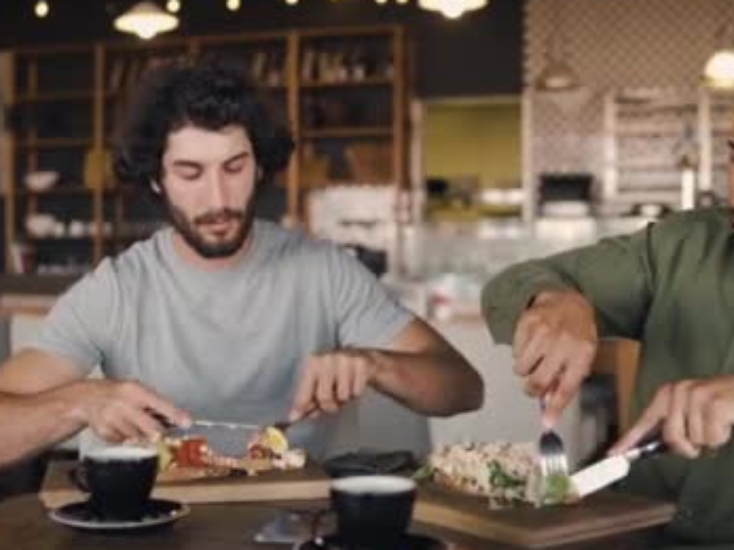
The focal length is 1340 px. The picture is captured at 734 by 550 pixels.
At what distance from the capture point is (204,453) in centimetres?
198

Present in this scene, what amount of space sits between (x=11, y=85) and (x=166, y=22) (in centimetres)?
384

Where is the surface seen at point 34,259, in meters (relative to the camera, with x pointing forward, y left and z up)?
(11.72, 2.89, 0.14)

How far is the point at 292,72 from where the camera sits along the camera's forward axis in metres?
11.0

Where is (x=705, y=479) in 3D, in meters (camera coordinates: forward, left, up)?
(2.11, -0.53, -0.32)

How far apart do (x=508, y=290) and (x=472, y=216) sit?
8657 millimetres

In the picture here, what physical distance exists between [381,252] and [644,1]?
285cm

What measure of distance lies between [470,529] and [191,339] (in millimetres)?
988

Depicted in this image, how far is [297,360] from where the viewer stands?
2.60m

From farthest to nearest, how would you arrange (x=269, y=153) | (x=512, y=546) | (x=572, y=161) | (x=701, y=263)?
(x=572, y=161) → (x=269, y=153) → (x=701, y=263) → (x=512, y=546)

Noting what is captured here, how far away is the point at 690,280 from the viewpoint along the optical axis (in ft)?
7.38

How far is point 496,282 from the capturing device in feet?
7.74

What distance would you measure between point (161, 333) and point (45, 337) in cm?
22

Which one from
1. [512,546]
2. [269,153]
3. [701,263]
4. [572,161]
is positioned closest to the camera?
[512,546]

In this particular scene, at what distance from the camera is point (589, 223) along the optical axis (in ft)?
33.6

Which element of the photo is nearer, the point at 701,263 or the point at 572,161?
the point at 701,263

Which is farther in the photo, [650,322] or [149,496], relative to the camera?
[650,322]

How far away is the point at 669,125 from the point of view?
10.2 meters

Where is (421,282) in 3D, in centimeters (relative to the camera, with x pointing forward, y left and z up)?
(1034, -42, -6)

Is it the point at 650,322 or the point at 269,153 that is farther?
the point at 269,153

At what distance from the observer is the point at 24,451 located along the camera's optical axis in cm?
219

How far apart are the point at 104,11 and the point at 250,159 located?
9984mm

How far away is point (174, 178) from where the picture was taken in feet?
8.45
